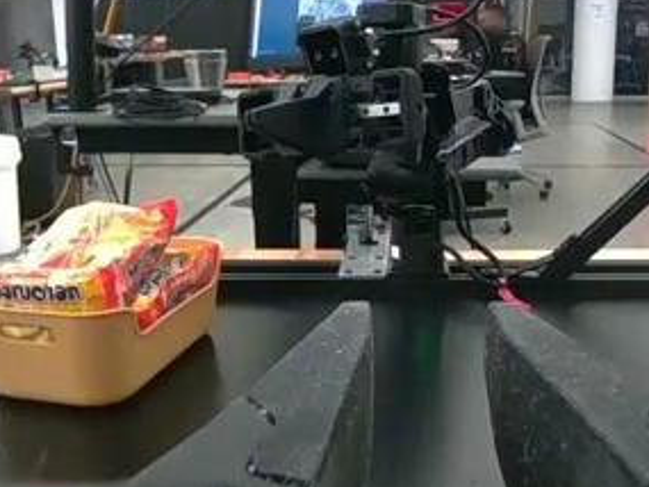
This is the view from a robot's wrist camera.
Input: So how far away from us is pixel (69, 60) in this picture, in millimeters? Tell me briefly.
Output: Pixel (69, 60) appears at a camera distance of 1212 millimeters.
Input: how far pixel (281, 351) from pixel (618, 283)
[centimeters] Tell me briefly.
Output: Taking depth into account, pixel (281, 351) and pixel (618, 283) are 36 centimeters apart.
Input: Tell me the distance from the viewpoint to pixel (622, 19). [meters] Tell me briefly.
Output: Seen from the camera, pixel (622, 19) lies at a depth of 4.72 meters.
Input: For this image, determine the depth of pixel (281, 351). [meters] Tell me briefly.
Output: Along the camera's viewing axis, pixel (281, 351) is 0.63 meters out.
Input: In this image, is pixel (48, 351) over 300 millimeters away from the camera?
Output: yes
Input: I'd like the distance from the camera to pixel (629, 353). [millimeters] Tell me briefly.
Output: Seen from the camera, pixel (629, 353) lies at a depth of 591 millimeters.
